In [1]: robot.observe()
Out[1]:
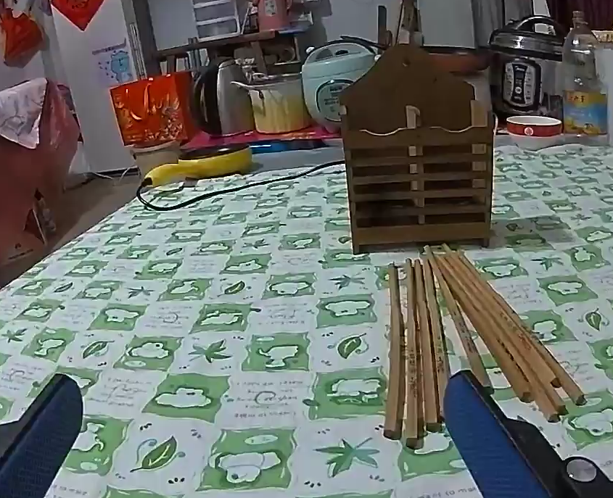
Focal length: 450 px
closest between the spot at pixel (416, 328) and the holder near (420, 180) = the spot at pixel (416, 328)
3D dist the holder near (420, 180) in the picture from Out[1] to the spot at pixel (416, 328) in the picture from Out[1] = 0.163 m
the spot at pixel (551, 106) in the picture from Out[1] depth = 0.960 m
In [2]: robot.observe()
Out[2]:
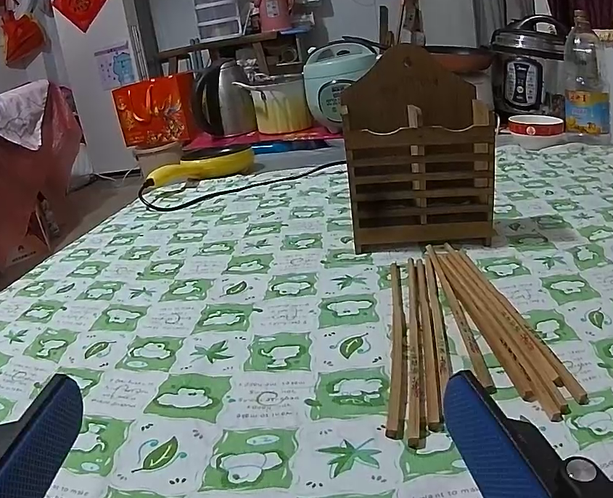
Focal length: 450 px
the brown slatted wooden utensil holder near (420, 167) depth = 0.402 m
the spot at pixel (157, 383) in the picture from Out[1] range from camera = 0.265 m
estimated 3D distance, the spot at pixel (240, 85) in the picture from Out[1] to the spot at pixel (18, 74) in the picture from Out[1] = 2.364 m
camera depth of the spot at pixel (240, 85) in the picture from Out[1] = 1.169 m
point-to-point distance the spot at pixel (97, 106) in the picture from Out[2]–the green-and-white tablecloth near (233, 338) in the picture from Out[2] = 2.656 m
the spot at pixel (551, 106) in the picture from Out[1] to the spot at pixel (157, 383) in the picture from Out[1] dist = 1.092 m
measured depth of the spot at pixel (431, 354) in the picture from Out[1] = 0.268 m
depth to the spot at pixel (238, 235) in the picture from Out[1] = 0.505 m
